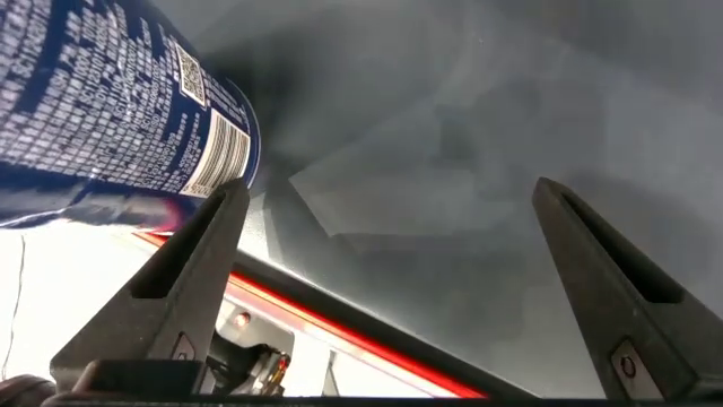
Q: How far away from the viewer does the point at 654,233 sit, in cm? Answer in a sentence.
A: The point at 654,233 appears at a camera distance of 14.0 cm.
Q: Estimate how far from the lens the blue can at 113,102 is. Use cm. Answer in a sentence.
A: From where the picture was taken, the blue can at 113,102 is about 6.7 cm away.
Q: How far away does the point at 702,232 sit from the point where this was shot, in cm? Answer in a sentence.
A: The range from the camera to the point at 702,232 is 14.0 cm.
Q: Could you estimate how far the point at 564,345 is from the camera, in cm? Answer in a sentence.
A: In camera coordinates, the point at 564,345 has a depth of 13.6 cm.
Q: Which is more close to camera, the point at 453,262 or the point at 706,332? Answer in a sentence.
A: Depth-wise, of the point at 453,262 and the point at 706,332, the nearer is the point at 706,332.
